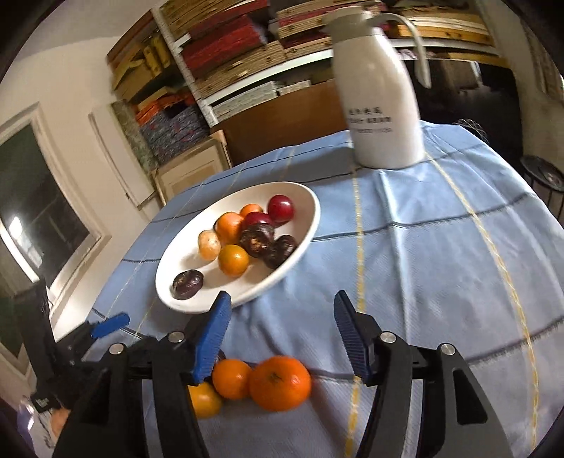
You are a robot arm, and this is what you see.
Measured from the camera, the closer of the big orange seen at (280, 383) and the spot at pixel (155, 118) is the big orange seen at (280, 383).
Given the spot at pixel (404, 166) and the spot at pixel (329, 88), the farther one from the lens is the spot at pixel (329, 88).
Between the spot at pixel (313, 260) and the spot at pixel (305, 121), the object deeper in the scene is the spot at pixel (305, 121).
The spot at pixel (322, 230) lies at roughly 0.279 metres from the camera.
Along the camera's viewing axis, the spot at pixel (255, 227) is 0.254 metres out.
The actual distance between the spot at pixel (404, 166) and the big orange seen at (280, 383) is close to 0.359 metres.
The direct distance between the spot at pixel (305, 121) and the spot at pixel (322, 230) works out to 0.960 metres.
